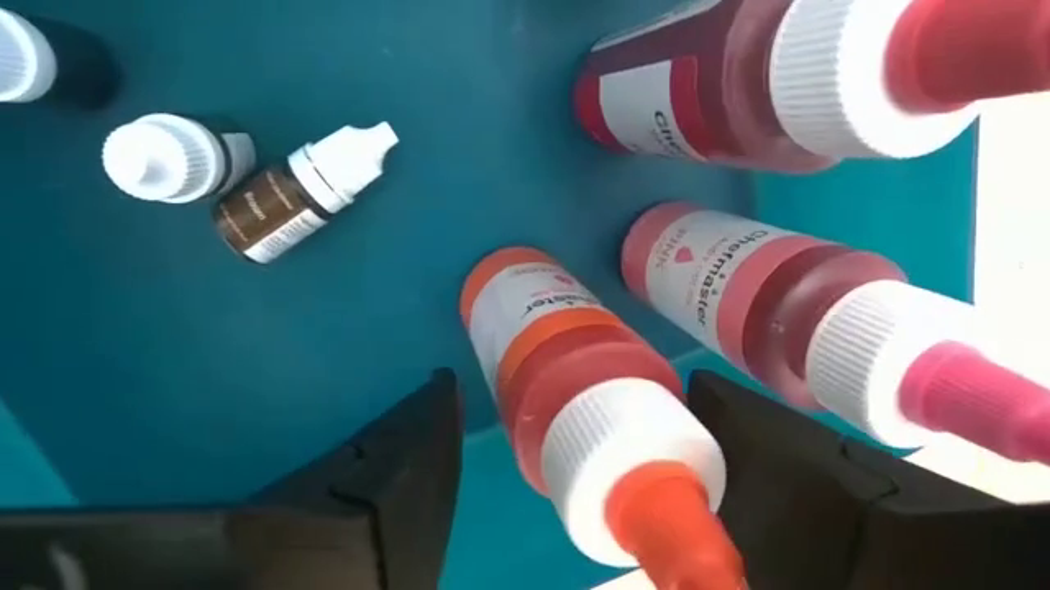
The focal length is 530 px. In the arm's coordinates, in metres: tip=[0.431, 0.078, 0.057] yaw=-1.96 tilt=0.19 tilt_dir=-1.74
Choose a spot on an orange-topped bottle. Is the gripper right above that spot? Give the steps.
Orange-topped bottle: pixel (573, 385)
Going straight down, the gripper lands at: (579, 388)
Offset right in the image ≈ -0.006 m
Offset up in the image ≈ 0.010 m
Image right, in the arm's axes = (cos(yaw), sin(yaw)) = (cos(-1.96), sin(-1.96)) = (-0.379, -0.925)
Image up, in the arm's axes = (-sin(yaw), cos(yaw)) = (0.925, -0.379)
Move = offset right · image right + offset up · image up = -0.006 · (-0.379, -0.925) + 0.010 · (0.925, -0.379) = (0.012, 0.002) m
New position = tip + move = (0.431, 0.078) + (0.012, 0.002) = (0.443, 0.080) m
Distance to move = √(0.012² + 0.002²) = 0.012 m
Lined up (within 0.02 m)? 0.012 < 0.02, so yes
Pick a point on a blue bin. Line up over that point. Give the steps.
Blue bin: pixel (246, 394)
Going straight down, the gripper lands at: (579, 388)
Offset right in the image ≈ -0.086 m
Offset up in the image ≈ -0.027 m
Image right, in the arm's axes = (cos(yaw), sin(yaw)) = (cos(-1.96), sin(-1.96)) = (-0.379, -0.925)
Image up, in the arm's axes = (-sin(yaw), cos(yaw)) = (0.925, -0.379)
Move = offset right · image right + offset up · image up = -0.086 · (-0.379, -0.925) + (-0.027) · (0.925, -0.379) = (0.008, 0.090) m
New position = tip + move = (0.431, 0.078) + (0.008, 0.090) = (0.439, 0.168) m
Distance to move = √(0.008² + 0.090²) = 0.090 m
Lined up already (within 0.02 m)? 0.090 ≥ 0.02, so no
